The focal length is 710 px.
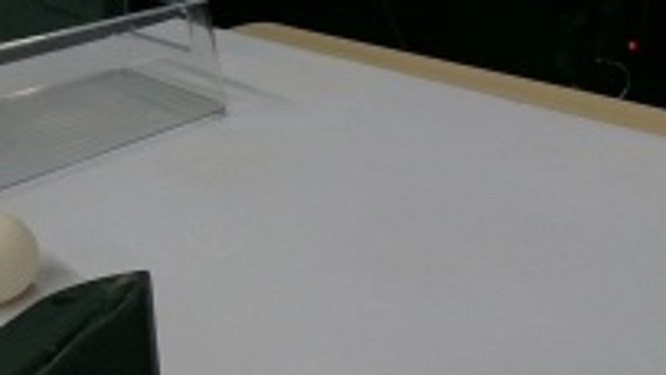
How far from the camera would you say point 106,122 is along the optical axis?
45.5 cm

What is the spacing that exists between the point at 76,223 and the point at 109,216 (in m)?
0.015

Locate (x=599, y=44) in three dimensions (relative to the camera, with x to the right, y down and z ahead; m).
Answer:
(0.546, -0.296, 1.418)

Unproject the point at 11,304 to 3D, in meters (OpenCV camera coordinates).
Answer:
(-0.132, 0.050, 0.313)

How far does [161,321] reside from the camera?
29.0 centimetres

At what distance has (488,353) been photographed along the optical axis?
0.821 feet

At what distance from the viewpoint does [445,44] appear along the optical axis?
1434 millimetres

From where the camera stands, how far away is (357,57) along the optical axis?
59.9 centimetres

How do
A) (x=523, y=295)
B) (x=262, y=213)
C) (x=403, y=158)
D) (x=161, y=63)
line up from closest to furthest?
(x=523, y=295), (x=262, y=213), (x=403, y=158), (x=161, y=63)

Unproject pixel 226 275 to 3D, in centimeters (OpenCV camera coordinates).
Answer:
(-4.4, 3.8, 31.3)

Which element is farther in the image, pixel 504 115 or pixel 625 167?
pixel 504 115

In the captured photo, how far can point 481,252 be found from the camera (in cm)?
31.0

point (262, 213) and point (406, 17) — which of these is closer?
point (262, 213)

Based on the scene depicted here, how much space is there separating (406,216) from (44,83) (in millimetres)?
214

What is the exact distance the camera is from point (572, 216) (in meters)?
0.329

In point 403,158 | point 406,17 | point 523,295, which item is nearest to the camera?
point 523,295

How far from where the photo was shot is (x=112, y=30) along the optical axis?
0.426 m

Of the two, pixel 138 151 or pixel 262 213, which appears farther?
pixel 138 151

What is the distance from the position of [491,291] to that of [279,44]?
0.411 metres

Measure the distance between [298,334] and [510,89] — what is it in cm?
30.5

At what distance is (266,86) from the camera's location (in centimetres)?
53.7

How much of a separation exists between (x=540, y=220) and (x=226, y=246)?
0.147 metres

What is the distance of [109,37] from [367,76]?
185mm
